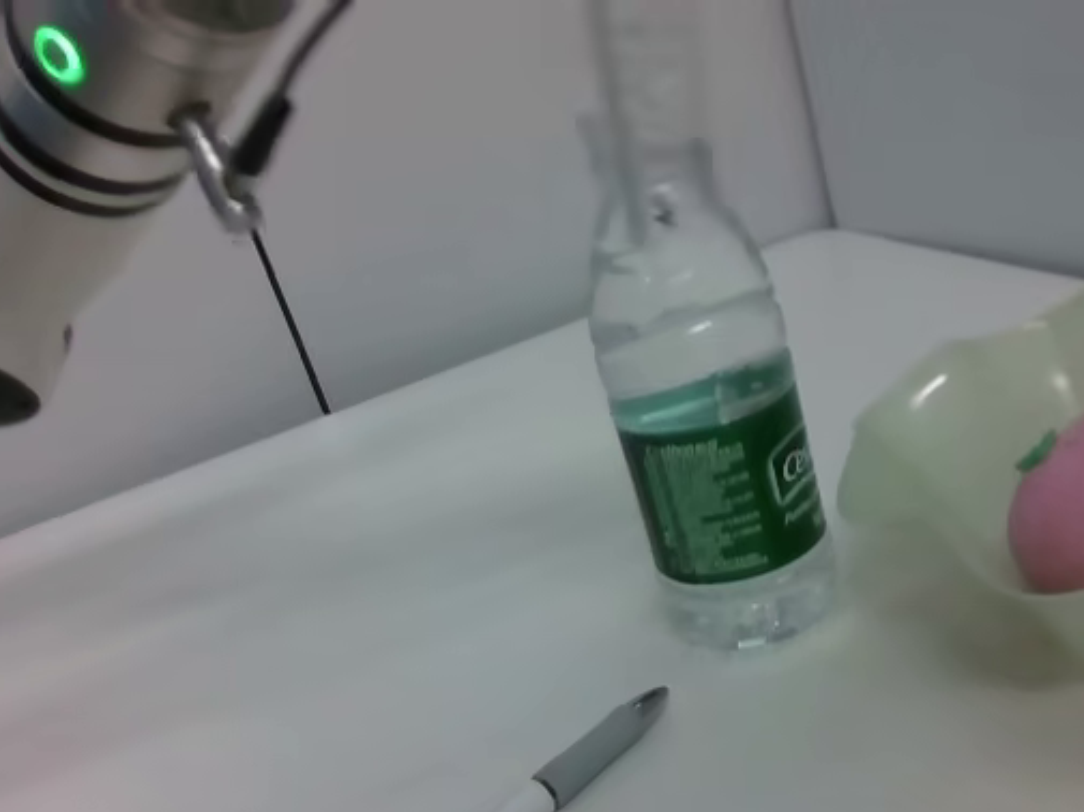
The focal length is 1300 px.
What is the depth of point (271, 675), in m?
0.506
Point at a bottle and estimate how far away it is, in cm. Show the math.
Pixel: (687, 327)
Opposite edges: (592, 340), (775, 301)
Size in the image = √((775 − 592)² + (340 − 301)²) = 187 px
Real size ≈ 5.7 cm
Depth = focal length × real size / size in the image = 1300 × 5.7 / 187 = 39.6 cm
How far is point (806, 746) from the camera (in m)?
0.377
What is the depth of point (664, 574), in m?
0.431
